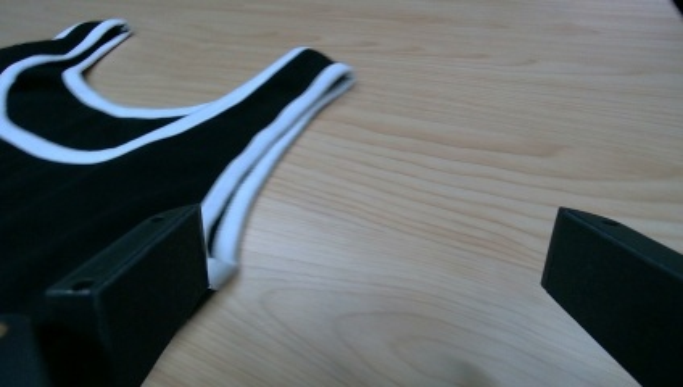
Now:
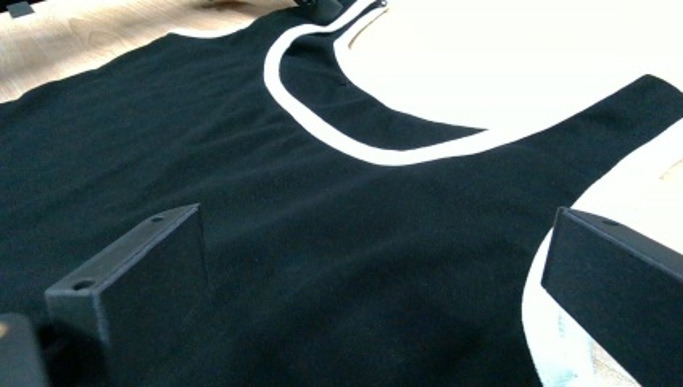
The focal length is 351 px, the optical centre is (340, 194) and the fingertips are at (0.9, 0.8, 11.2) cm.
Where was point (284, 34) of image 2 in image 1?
[6, 70]
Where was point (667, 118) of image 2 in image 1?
[316, 77]
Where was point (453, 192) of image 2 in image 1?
[154, 167]
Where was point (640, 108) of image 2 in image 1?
[302, 73]
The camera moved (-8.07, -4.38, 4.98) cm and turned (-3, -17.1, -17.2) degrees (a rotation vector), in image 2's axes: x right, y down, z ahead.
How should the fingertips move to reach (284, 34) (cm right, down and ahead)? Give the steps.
Same point in image 1: (6, 70)
Lens distortion: small
With the camera's turn undone = (6, 70) rotated by (3, 17.1, 17.2) degrees = (201, 9)
Disparity in x = 201 - 284 = -83 px
Pixels from centre = 201 - 340 = -139 px
Depth = (focal length * move right - pixels from centre * move ahead) / disparity = (351 * (-8.07) - (-139) * 4.98) / (-83) = (-2832.57 - (-692.22)) / (-83) = -2140.35 / (-83) = 25.8 cm
Right of the camera = (x - centre x) * depth / focal length = (284 - 340) * 25.8 / 351 = -4.1 cm
Down from the camera = (y - centre y) * depth / focal length = (34 - 194) * 25.8 / 351 = -11.8 cm
From the fingertips = (right, down, depth) - fingertips = (-4.1, -11.8, 25.8) - (0.9, 0.8, 11.2) = (-5.0, -12.6, 14.6) cm
Between the fingers? no
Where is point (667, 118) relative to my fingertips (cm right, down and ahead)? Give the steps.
Same point in image 1: (316, 77)
Lens distortion: small
With the camera's turn undone = (316, 77) rotated by (3, 17.1, 17.2) degrees = (463, 65)
Disparity in x = 463 - 667 = -204 px
Pixels from centre = 463 - 340 = 123 px
Depth = (focal length * move right - pixels from centre * move ahead) / disparity = (351 * (-8.07) - 123 * 4.98) / (-204) = (-2832.57 - 612.54) / (-204) = -3445.11 / (-204) = 16.9 cm
Right of the camera ~ 15.9 cm
Down from the camera ~ -3.7 cm
From the fingertips = (right, down, depth) - fingertips = (15.9, -3.7, 16.9) - (0.9, 0.8, 11.2) = (15.0, -4.5, 5.7) cm
Between the fingers? no
